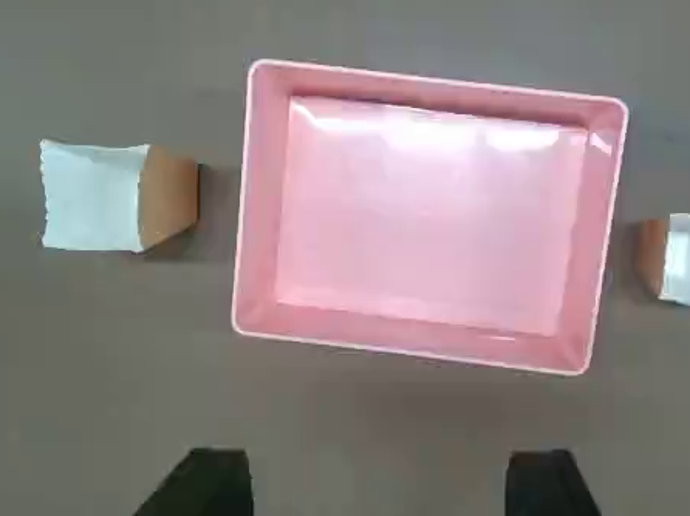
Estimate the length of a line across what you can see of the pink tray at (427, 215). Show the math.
True span ≈ 32.2 cm
Edge pixels: (242, 197), (606, 237)
Apparent span = √((606 - 242)² + (237 - 197)²) = 366 px
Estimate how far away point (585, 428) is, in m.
0.64
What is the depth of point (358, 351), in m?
0.64
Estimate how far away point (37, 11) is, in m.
0.60
